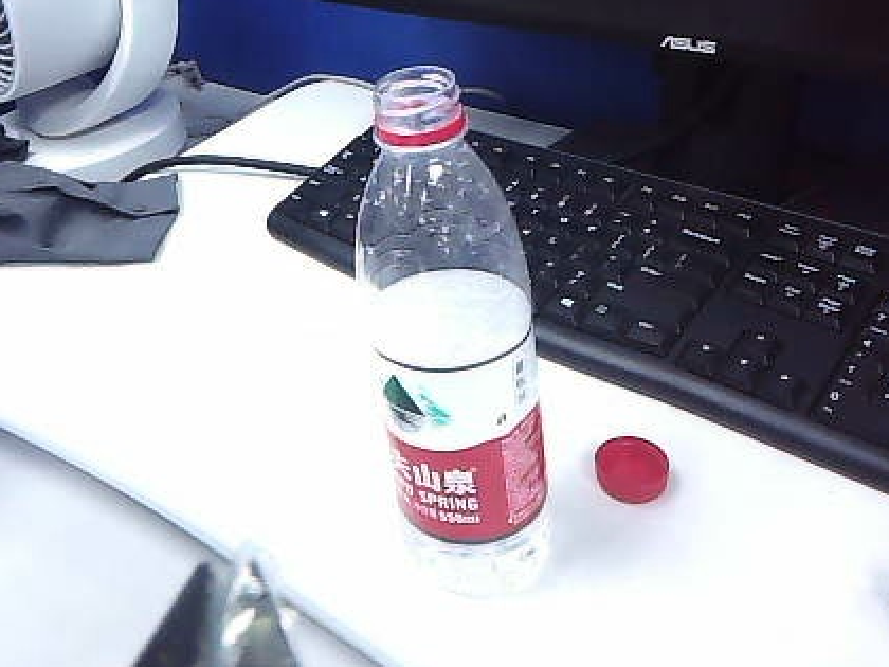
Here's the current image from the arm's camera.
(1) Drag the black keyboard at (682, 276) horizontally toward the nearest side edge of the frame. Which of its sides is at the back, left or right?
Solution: left
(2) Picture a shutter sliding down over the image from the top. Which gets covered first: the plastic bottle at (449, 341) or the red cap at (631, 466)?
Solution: the plastic bottle
